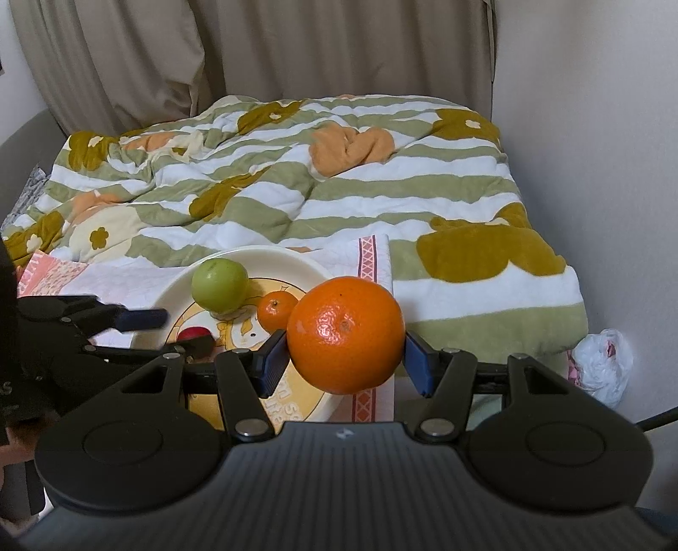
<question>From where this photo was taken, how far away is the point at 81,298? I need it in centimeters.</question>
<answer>18.0cm</answer>
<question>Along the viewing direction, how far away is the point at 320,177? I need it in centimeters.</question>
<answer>72.9cm</answer>
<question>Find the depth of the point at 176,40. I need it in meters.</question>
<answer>0.872m</answer>
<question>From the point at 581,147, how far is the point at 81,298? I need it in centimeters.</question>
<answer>86.2cm</answer>
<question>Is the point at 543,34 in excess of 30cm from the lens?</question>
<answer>yes</answer>
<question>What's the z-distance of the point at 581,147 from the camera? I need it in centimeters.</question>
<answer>52.7cm</answer>
